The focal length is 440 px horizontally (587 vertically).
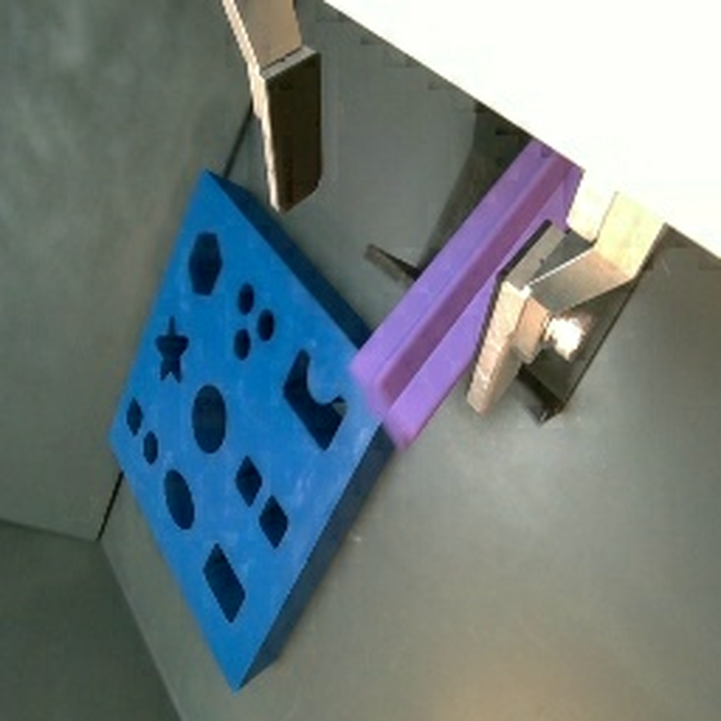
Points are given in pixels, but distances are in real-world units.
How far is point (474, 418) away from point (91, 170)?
1.215 ft

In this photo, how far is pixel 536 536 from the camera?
0.276 meters

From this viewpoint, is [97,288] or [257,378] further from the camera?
[97,288]

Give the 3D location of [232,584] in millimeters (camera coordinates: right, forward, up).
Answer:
(-101, 372, -140)

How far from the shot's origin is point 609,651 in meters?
0.254

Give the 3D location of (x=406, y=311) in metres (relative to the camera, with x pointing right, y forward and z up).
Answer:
(0.027, 0.221, 0.020)

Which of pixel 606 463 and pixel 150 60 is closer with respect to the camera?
pixel 606 463

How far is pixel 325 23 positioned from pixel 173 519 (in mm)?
345

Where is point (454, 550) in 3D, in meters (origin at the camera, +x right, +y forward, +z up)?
(0.071, 0.304, -0.097)

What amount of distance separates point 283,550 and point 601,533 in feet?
0.684

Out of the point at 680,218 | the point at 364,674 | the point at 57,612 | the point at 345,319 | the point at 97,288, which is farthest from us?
the point at 57,612

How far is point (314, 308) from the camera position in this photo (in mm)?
308

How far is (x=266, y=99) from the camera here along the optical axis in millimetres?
122

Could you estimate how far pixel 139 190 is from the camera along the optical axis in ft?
1.344

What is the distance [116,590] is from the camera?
0.506 m

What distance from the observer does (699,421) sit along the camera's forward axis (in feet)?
0.768

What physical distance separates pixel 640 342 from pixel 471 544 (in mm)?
140

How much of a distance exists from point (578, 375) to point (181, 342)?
12.94 inches

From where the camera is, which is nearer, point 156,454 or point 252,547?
point 252,547

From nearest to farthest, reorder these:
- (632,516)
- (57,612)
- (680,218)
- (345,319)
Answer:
(680,218) < (632,516) < (345,319) < (57,612)

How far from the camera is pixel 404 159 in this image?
32.8cm

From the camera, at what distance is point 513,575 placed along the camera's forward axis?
0.283 m
